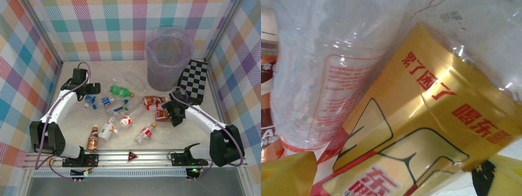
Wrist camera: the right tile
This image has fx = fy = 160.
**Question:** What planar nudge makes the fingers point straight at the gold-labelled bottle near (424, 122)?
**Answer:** 1 centimeter to the right and 3 centimeters up.

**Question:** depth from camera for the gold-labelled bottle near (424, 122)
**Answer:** Approx. 7 centimeters.

